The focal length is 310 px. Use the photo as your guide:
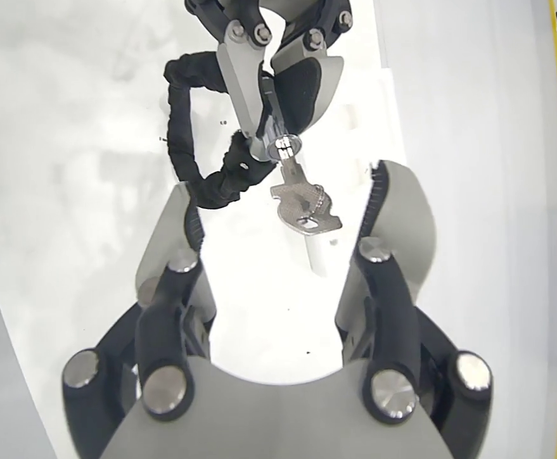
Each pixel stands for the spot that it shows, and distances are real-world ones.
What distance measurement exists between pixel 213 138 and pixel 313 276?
0.27 meters

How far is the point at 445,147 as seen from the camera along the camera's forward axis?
1447 millimetres

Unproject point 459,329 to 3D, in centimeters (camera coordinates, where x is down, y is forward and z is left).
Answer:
(57.2, 173.3, -102.4)

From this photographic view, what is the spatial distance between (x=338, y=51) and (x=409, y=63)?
3.423 ft

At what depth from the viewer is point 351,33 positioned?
17.80 inches

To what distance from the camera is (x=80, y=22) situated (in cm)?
31.2

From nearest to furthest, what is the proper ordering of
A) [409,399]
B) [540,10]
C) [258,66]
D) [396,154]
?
[409,399]
[258,66]
[396,154]
[540,10]

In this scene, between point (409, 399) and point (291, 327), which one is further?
point (291, 327)

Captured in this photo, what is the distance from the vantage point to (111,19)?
0.32 meters

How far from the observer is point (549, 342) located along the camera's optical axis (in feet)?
7.60

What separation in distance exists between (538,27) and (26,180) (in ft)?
9.06

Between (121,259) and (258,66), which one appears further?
(121,259)

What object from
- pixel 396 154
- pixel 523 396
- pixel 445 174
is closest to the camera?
pixel 396 154

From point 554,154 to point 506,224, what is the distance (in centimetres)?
79.5

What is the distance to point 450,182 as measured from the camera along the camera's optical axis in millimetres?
1509

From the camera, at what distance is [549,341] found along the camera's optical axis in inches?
91.14

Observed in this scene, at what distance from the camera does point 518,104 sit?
1.68 metres

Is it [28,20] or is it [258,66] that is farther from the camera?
[28,20]

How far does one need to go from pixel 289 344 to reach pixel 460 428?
478mm

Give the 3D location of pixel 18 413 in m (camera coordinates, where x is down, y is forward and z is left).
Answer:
(0.526, 0.899, 0.739)

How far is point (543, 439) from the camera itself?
2536 millimetres

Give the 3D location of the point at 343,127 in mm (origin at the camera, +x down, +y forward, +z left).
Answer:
(-160, 457, -101)

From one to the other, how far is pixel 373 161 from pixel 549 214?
2.41 meters
